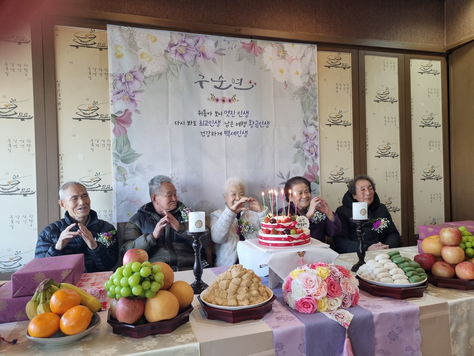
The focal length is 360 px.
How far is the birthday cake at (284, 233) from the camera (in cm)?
170.4
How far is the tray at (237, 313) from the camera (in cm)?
127.9
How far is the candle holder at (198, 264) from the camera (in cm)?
151.4
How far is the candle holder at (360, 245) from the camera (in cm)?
176.7
